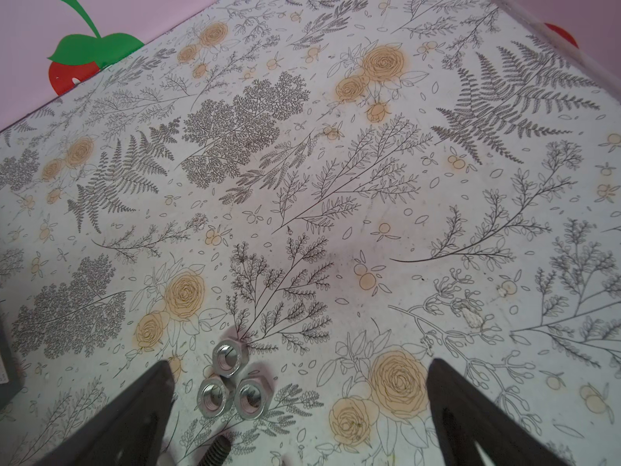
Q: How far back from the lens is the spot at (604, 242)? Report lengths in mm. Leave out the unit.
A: 185
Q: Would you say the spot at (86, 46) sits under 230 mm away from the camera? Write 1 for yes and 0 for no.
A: 0
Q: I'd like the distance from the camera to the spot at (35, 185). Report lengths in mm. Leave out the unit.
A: 308
